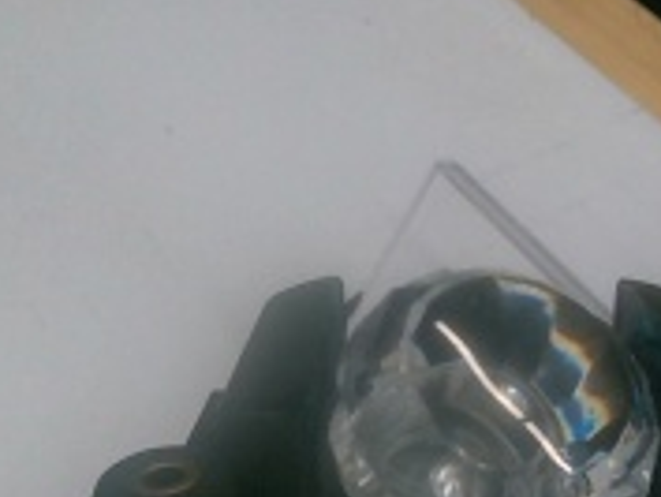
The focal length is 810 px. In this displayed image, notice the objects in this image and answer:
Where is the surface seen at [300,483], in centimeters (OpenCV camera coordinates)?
(-0.3, 2.2, 7.6)

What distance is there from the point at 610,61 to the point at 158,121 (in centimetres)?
24.4

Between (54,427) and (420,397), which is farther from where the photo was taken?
(54,427)

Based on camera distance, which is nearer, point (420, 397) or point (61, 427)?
point (420, 397)

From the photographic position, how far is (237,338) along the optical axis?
0.892ft

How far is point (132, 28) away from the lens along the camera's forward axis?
375 mm

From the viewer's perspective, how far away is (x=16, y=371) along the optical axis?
0.840 ft

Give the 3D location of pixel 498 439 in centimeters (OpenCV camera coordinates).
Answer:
(1.8, 2.0, 8.3)

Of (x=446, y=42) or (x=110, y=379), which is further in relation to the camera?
(x=446, y=42)

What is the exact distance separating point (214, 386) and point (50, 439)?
0.163 ft

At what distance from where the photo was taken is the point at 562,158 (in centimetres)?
35.0

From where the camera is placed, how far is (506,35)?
0.41 m

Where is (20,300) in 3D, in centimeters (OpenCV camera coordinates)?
(-10.0, 1.8, 27.4)

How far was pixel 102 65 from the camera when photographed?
357 mm

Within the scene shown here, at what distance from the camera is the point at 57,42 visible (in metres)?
0.36

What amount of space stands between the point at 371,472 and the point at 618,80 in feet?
1.27

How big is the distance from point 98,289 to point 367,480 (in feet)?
0.69

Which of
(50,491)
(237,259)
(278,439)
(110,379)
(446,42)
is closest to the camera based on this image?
(278,439)

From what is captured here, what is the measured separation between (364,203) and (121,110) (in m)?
0.10

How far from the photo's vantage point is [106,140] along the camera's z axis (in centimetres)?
32.7

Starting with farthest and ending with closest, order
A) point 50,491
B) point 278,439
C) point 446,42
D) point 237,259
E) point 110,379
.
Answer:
point 446,42 → point 237,259 → point 110,379 → point 50,491 → point 278,439

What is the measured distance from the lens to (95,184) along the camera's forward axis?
0.31 m

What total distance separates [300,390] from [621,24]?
44.0cm
